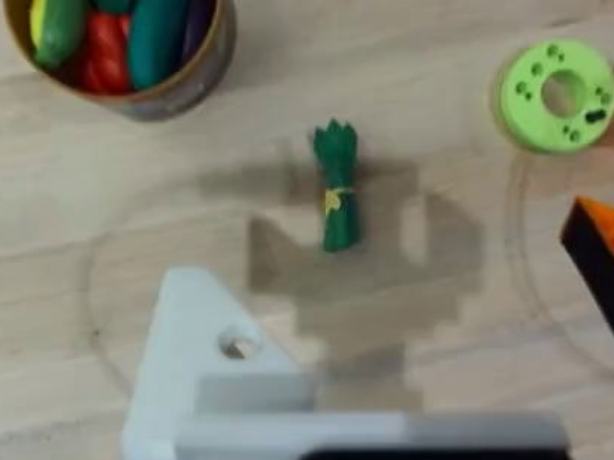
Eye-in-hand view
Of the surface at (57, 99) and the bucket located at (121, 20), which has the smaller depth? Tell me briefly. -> The bucket located at (121, 20) is closest.
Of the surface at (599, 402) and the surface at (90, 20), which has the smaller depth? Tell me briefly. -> The surface at (90, 20) is closest.
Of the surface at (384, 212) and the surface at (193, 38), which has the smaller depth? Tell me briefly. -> The surface at (193, 38) is closest.
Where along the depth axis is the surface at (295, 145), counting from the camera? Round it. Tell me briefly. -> Looks like 47 cm.
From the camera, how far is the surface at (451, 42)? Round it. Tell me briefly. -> Around 49 cm.
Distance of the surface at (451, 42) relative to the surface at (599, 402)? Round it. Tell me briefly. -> They're about 33 cm apart.
